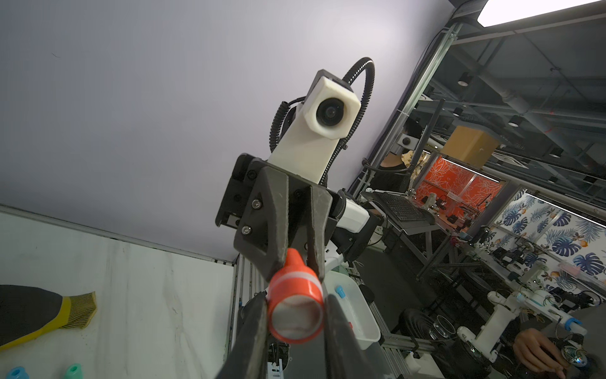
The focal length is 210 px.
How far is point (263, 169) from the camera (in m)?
0.162
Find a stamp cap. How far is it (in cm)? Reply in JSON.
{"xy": [296, 295], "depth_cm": 8.3}
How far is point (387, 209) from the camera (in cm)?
68.5
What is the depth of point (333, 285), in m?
0.831
